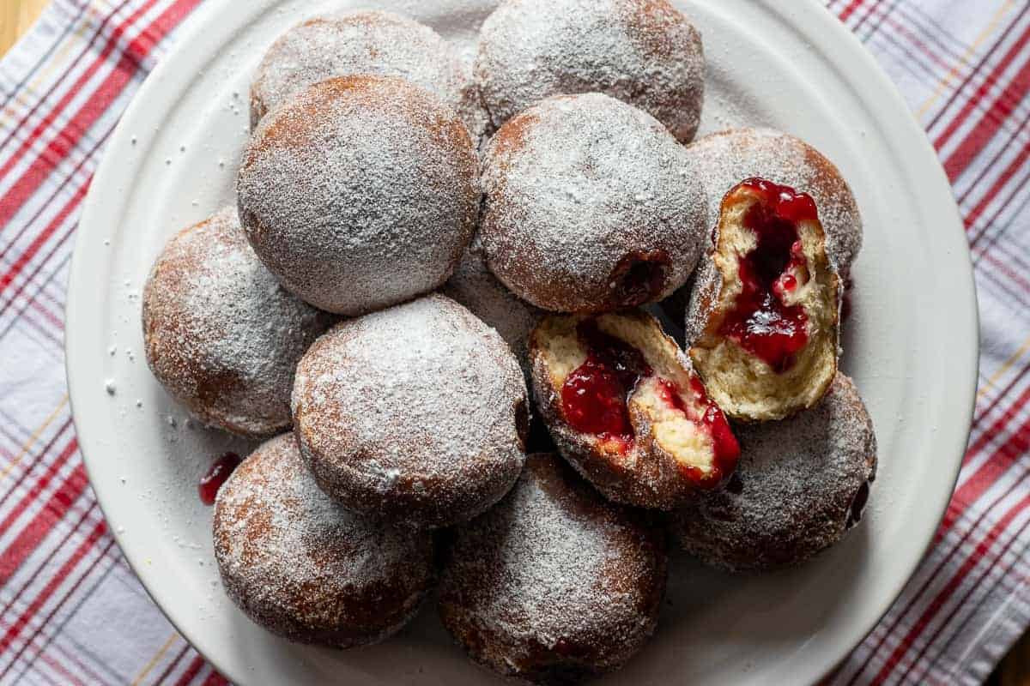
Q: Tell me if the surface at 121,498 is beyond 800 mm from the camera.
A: No
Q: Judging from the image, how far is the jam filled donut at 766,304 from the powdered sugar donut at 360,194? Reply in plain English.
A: The straight-line distance between the jam filled donut at 766,304 and the powdered sugar donut at 360,194 is 136 mm.
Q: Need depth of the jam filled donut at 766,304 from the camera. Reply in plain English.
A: The camera depth at the jam filled donut at 766,304 is 493 mm.
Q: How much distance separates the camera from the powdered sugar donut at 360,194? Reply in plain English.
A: Seen from the camera, the powdered sugar donut at 360,194 lies at a depth of 476 mm.
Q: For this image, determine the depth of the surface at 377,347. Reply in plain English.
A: From where the picture was taken, the surface at 377,347 is about 481 mm away.
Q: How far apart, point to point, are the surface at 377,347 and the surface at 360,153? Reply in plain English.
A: The direct distance between the surface at 377,347 and the surface at 360,153 works out to 62 mm.
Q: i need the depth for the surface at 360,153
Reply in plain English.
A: The camera sees the surface at 360,153 at a depth of 477 mm.
